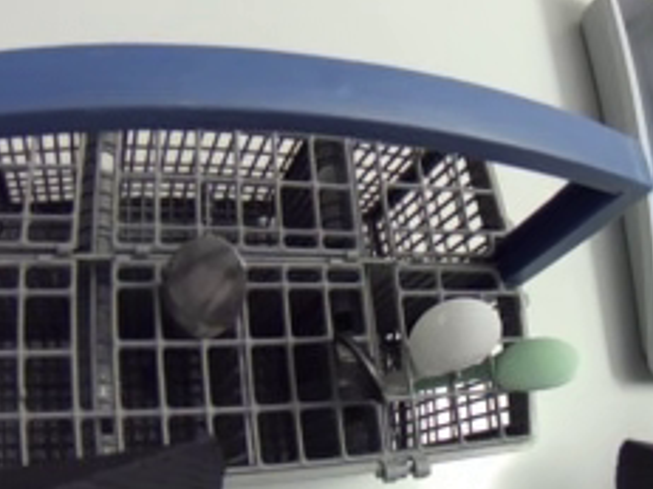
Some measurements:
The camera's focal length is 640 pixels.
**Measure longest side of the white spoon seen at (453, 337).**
Approx. 1.3 in

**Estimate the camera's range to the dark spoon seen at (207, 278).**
Approx. 7.4 in

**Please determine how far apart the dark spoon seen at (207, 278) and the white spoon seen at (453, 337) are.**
Approx. 3.2 in

